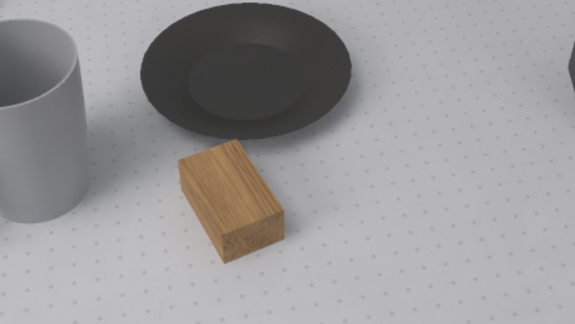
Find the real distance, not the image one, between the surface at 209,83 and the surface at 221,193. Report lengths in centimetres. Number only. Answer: 13.4
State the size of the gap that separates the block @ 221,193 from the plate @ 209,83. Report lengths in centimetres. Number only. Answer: 0.9
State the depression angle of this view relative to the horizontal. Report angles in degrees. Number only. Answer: 47
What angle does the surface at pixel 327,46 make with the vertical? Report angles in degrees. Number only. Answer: 67
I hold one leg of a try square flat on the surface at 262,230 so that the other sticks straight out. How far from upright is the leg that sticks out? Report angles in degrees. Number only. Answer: 90
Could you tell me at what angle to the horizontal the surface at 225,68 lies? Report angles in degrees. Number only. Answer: 0
